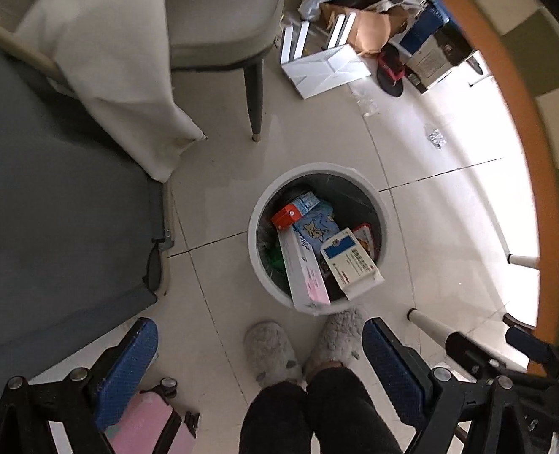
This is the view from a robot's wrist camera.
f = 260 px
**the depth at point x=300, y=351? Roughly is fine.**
0.66 m

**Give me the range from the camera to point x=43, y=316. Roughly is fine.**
0.21 m

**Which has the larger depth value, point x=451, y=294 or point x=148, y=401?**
Point x=451, y=294

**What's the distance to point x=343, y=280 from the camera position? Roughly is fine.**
0.42 m

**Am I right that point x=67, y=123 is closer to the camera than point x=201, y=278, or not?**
Yes

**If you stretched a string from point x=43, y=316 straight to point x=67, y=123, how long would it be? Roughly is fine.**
0.26 m

